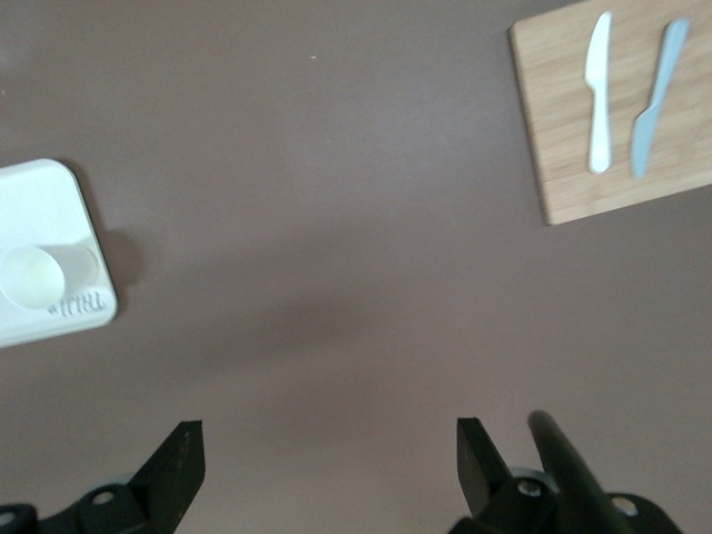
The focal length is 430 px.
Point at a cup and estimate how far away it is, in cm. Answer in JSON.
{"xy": [38, 275], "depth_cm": 50.0}
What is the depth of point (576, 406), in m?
0.589
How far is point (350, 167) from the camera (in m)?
0.531
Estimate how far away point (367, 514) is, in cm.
63.3
